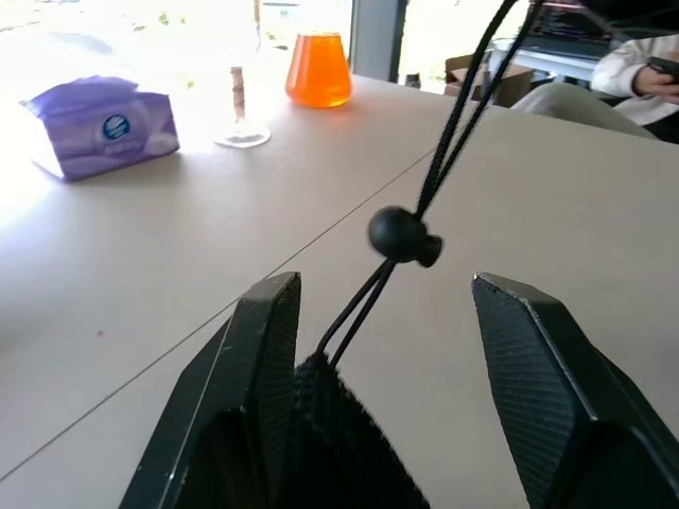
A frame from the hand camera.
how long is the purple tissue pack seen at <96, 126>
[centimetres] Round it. 12 centimeters.
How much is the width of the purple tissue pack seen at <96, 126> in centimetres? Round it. 8 centimeters.
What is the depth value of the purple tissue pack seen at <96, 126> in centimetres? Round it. 36 centimeters.
